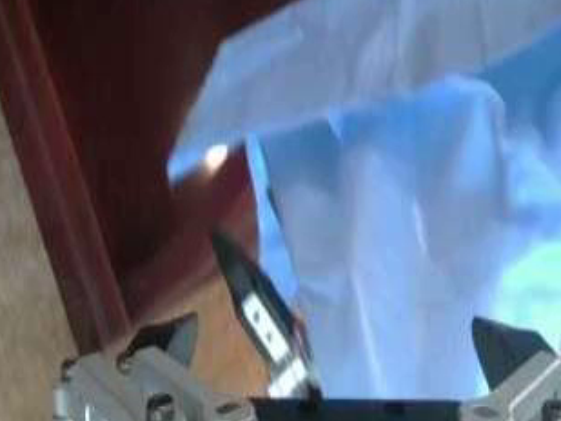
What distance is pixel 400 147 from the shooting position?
0.34 meters

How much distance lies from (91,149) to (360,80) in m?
0.36

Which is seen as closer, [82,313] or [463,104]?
[463,104]

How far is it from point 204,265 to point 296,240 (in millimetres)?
279

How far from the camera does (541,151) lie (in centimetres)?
29.5

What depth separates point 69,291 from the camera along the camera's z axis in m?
0.64

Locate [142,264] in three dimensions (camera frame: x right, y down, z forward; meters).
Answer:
(-0.146, 0.041, 0.641)

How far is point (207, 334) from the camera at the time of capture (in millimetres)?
828

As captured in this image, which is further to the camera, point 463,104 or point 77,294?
point 77,294

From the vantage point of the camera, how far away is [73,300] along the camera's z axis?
640mm

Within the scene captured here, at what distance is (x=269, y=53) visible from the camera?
475 mm

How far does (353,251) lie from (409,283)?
0.04 m

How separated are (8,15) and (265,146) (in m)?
0.39

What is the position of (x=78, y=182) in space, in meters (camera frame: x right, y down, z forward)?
(-0.210, -0.024, 0.626)

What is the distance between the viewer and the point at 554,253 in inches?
10.74

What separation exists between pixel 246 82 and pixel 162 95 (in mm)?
349

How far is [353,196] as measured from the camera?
0.34 metres

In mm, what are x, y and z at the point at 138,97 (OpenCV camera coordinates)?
(-176, -107, 737)

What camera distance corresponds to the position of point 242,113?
43.3 cm

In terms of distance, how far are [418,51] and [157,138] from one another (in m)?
0.44
